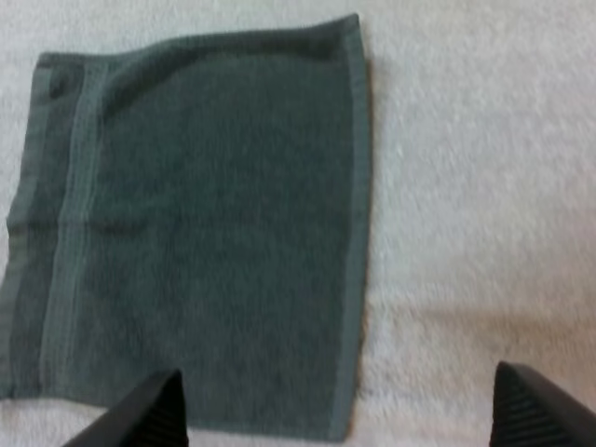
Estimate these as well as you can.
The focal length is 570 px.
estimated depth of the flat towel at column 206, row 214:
42 cm
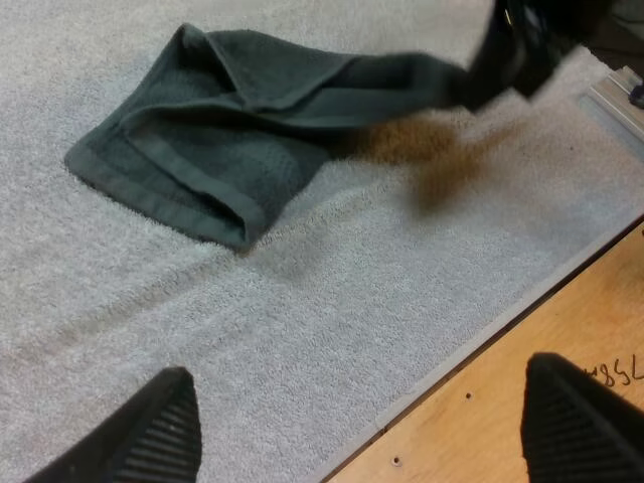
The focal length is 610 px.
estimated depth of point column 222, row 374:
36 cm
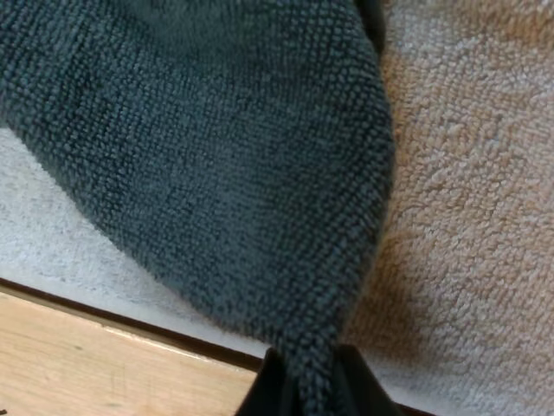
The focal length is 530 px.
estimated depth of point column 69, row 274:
18 cm
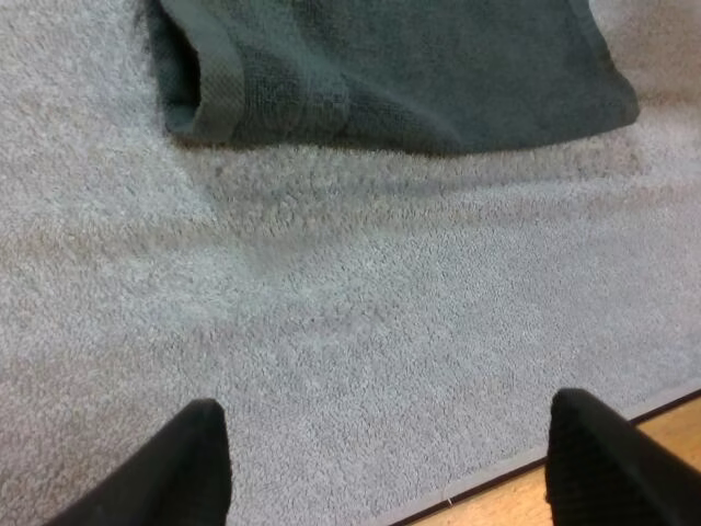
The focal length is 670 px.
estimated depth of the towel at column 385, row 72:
36 cm
